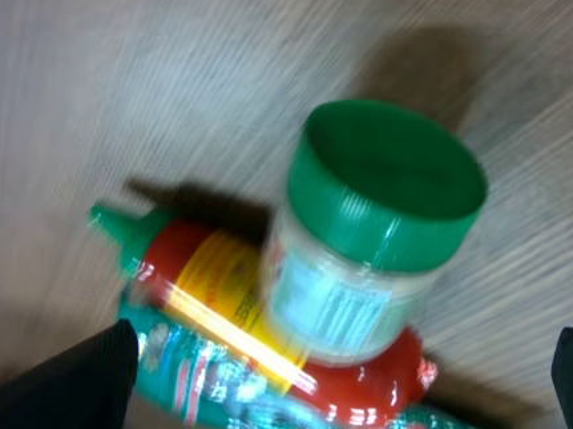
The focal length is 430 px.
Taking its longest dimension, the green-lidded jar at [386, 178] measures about 9 cm.
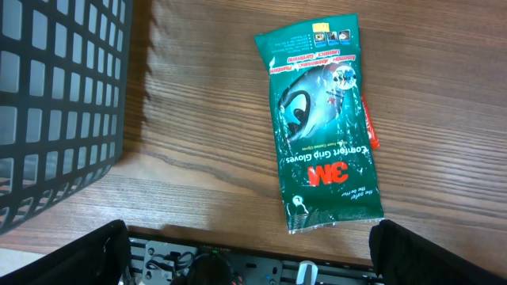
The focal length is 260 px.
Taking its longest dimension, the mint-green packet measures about 28 cm.
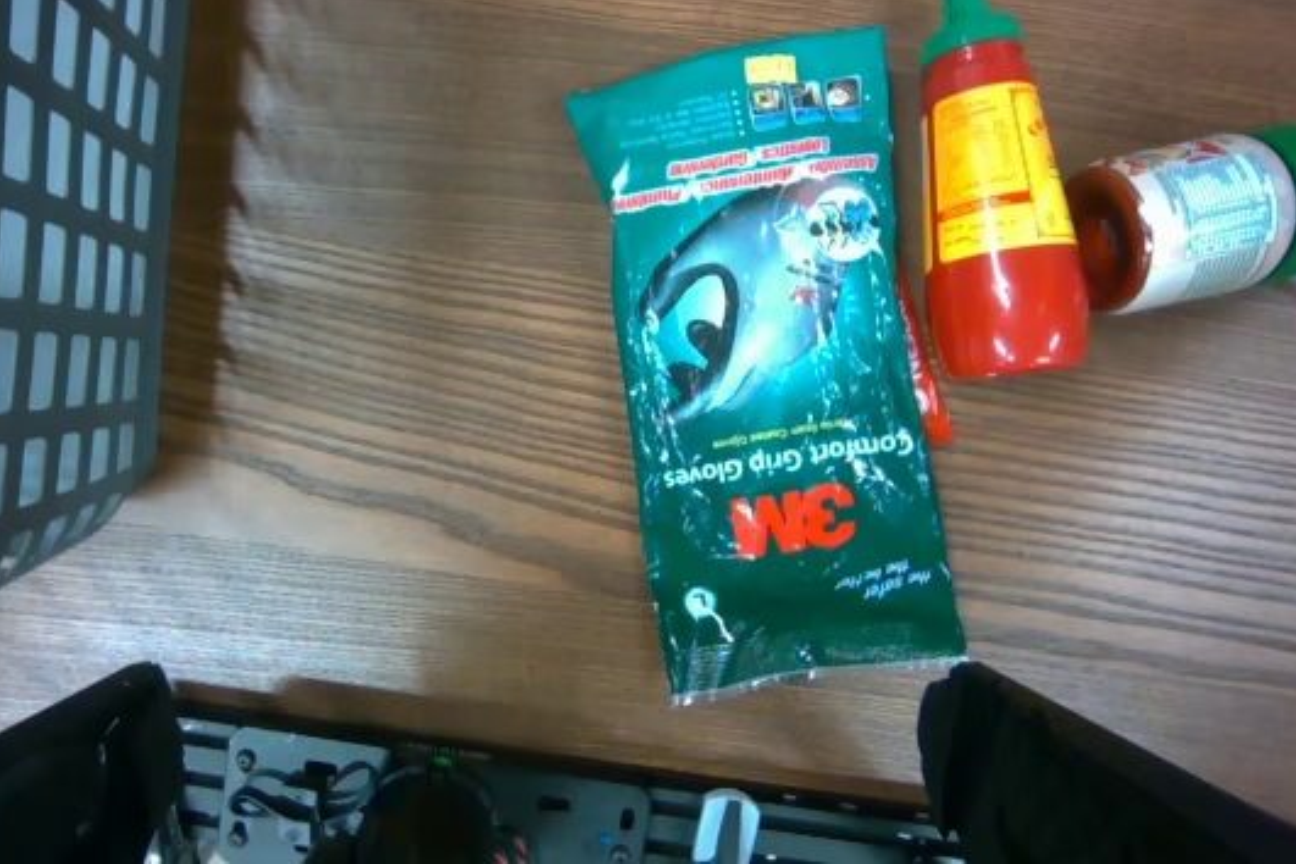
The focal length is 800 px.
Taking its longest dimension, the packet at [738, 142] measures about 28 cm.
